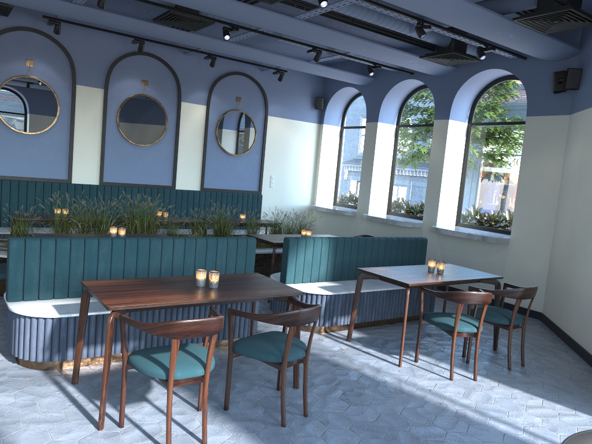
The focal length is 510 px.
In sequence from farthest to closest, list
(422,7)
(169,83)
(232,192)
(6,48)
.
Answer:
(232,192) → (169,83) → (6,48) → (422,7)

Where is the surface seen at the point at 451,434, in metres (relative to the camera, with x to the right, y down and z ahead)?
(1.05, 1.43, 3.44)

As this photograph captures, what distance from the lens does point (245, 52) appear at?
26.0ft

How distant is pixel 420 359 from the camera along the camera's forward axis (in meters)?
4.83

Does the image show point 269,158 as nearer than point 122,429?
No

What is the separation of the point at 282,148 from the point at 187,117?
2092 millimetres

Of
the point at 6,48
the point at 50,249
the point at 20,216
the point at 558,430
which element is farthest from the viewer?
the point at 6,48

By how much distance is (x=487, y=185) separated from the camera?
316 inches

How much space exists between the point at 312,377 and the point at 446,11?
3.79 m

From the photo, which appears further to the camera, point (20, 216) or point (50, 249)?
point (20, 216)

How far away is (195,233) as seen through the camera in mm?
7138

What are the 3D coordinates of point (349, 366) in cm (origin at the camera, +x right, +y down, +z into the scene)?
(47, 127, 449)

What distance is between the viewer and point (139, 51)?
7891 mm

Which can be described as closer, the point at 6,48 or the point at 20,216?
the point at 20,216

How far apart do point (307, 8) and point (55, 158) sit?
174 inches

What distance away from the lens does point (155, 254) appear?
15.1 feet

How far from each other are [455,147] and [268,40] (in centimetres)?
372

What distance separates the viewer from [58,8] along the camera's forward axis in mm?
6413

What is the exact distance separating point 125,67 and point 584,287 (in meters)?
7.26

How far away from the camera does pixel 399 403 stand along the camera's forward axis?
385 centimetres

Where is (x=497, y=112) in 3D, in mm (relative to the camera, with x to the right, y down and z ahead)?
(3108, -1690, 7909)

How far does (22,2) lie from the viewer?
6.22 metres

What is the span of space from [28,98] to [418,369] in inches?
263
